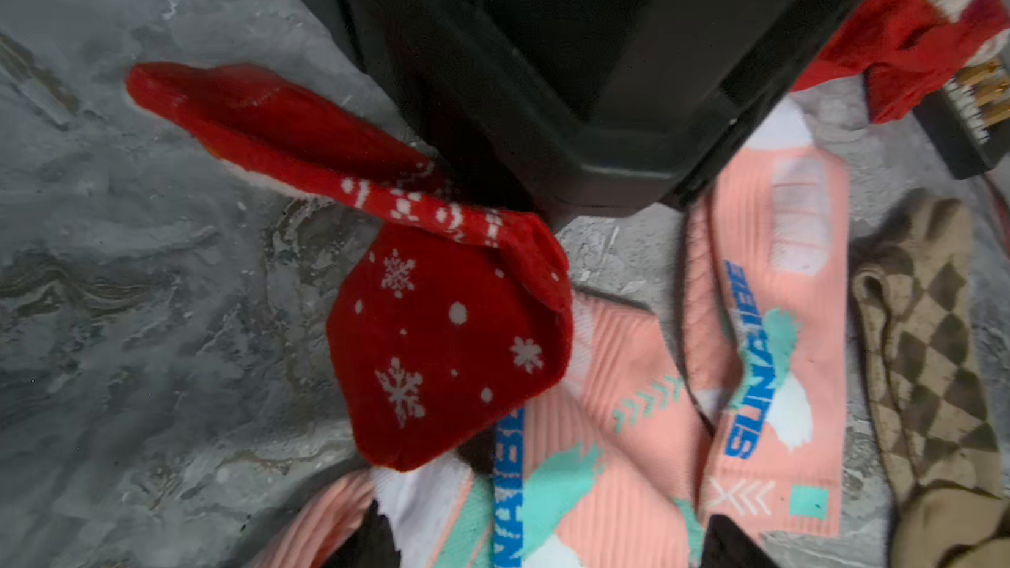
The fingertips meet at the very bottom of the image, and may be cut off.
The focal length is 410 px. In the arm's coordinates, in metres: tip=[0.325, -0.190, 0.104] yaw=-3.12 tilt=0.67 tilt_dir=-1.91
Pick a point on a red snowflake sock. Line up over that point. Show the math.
Red snowflake sock: pixel (452, 311)
Where the gripper would land: (512, 483)
Error right in the image ≈ -0.023 m
Error up in the image ≈ 0.056 m
Image right, in the arm's axes = (cos(yaw), sin(yaw)) = (cos(-3.12), sin(-3.12)) = (-1.000, -0.022)
Image up, in the arm's axes = (-sin(yaw), cos(yaw)) = (0.022, -1.000)
Move = error right * image right + error up * image up = -0.023 * (-1.000, -0.022) + 0.056 * (0.022, -1.000) = (0.024, -0.055) m
Goal = tip + move = (0.325, -0.190) + (0.024, -0.055) = (0.349, -0.245) m
Distance to move = sqrt(0.024^2 + (-0.055)^2) = 0.060 m
Lined up already (within 0.02 m)? 0.060 >= 0.02, so no
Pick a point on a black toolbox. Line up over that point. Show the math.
Black toolbox: pixel (586, 82)
Where the gripper would land: (512, 483)
Error right in the image ≈ -0.002 m
Error up in the image ≈ 0.087 m
Image right, in the arm's axes = (cos(yaw), sin(yaw)) = (cos(-3.12), sin(-3.12)) = (-1.000, -0.022)
Image up, in the arm's axes = (-sin(yaw), cos(yaw)) = (0.022, -1.000)
Move = error right * image right + error up * image up = -0.002 * (-1.000, -0.022) + 0.087 * (0.022, -1.000) = (0.004, -0.087) m
Goal = tip + move = (0.325, -0.190) + (0.004, -0.087) = (0.329, -0.277) m
Distance to move = sqrt(0.004^2 + (-0.087)^2) = 0.087 m
Lined up already (within 0.02 m)? 0.087 >= 0.02, so no
